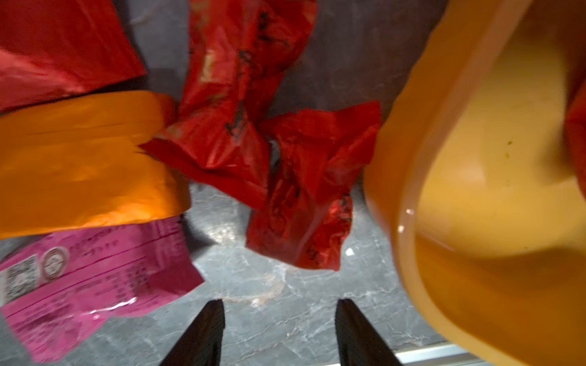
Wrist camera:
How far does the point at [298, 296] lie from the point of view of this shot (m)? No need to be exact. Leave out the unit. 0.15
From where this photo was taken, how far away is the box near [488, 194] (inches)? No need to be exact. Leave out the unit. 5
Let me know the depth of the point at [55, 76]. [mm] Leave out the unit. 91
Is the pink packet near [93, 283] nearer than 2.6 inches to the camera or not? No
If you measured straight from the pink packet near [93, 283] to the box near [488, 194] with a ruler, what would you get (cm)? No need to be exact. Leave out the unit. 21
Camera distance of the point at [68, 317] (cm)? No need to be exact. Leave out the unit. 10
